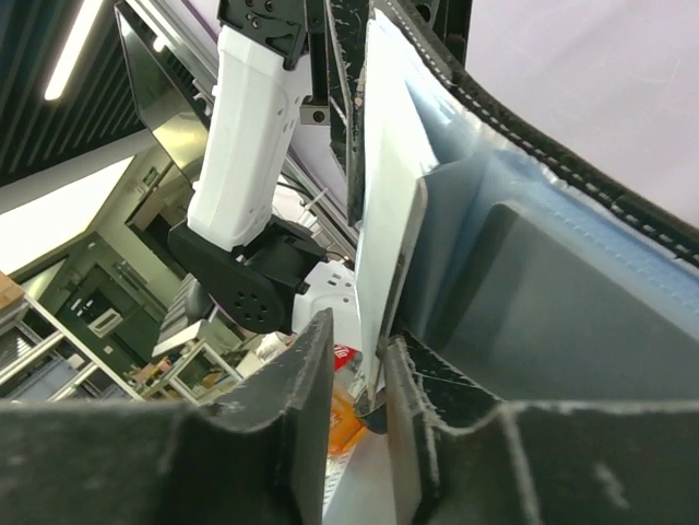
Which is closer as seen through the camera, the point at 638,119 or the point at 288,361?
the point at 288,361

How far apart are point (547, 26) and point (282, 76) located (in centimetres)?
37.2

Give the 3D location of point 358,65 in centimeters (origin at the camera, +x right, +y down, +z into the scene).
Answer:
(0.4, -7.6, 18.1)

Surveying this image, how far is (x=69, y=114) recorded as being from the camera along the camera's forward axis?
3.504 metres

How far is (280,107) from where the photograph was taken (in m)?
0.334

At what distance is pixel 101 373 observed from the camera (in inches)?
127.81

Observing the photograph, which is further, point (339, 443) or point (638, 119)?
point (339, 443)

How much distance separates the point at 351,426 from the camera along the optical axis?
2.588 ft

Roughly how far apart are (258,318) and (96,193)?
4.595m

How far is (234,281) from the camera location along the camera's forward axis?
0.409 m

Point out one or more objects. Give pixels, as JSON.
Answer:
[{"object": "silvery-grey card", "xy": [388, 208]}]

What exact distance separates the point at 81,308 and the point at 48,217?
2.892 feet

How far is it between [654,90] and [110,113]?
4.311 meters

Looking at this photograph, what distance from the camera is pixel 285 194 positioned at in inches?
29.15

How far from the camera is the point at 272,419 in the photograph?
0.066 meters

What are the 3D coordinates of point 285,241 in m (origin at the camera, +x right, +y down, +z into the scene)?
(-0.059, -0.020, 0.442)

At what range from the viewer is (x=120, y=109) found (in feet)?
13.359

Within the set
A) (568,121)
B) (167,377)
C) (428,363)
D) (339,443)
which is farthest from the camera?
(167,377)
